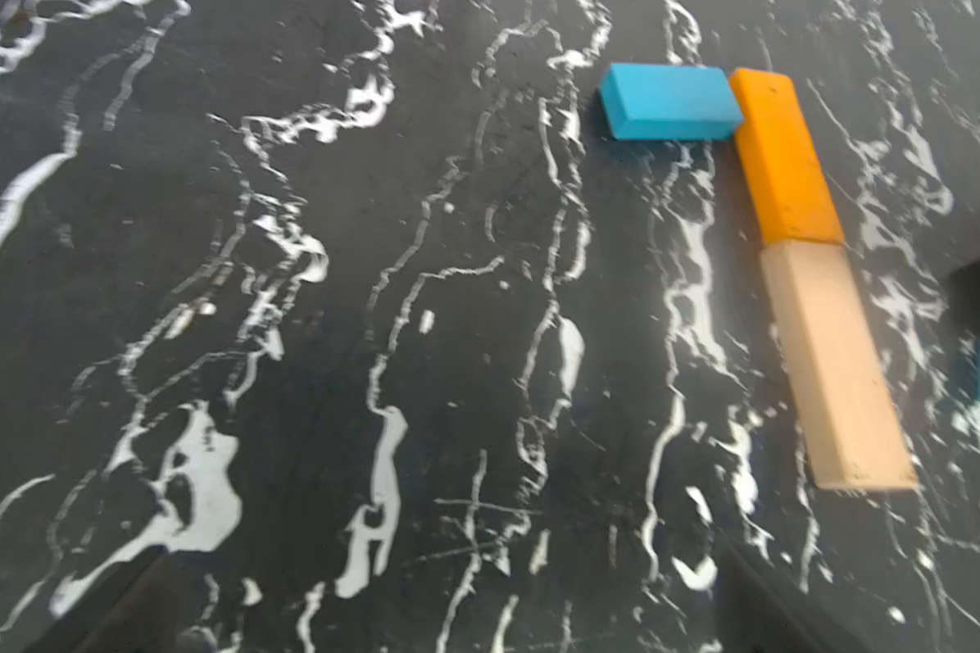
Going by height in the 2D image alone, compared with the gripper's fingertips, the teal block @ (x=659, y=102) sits higher.
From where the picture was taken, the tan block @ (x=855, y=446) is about 7.6 in away.
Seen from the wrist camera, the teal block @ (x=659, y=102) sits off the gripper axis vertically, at 1.4 in up.
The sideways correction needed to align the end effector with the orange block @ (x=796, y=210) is 5.9 in right.
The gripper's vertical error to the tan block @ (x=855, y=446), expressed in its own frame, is 2.1 in down.
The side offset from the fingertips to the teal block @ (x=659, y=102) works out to 3.7 in right.
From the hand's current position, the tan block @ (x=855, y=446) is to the right.
